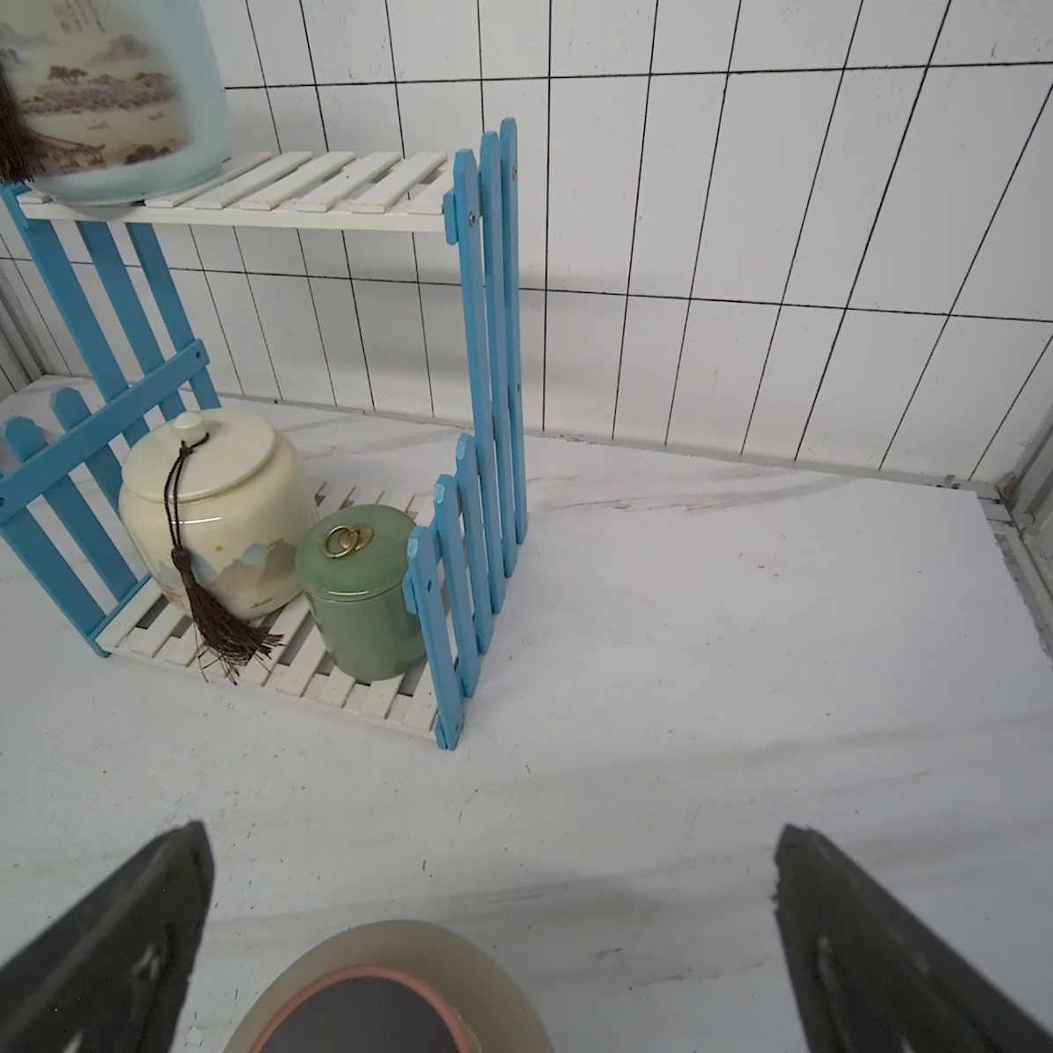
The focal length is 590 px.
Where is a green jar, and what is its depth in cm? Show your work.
Position in the image: (352, 554)
Edges: (352, 507), (366, 681)
Span in pixels = √((366 - 352)² + (681 - 507)²) = 175 px
Physical span ≈ 11.1 cm
Depth = focal length · physical span / span in pixels = 590 · 11.1 / 175 = 37.4 cm
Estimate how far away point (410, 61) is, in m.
0.52
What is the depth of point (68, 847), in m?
0.35
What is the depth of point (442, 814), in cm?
35.5
